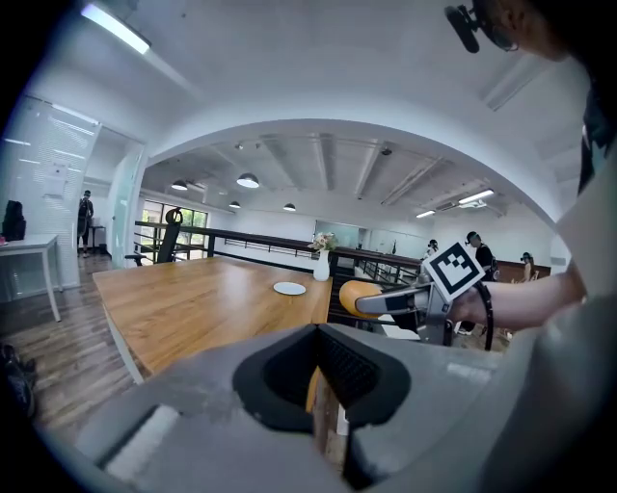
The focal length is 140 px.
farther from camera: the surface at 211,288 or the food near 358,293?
surface at 211,288
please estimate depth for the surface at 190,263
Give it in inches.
30.9
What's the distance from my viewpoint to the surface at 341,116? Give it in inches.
40.6
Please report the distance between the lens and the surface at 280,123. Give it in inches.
46.2
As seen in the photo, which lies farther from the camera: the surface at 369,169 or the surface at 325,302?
surface at 369,169
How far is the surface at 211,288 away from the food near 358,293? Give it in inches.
23.0
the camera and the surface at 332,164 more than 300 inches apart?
nope
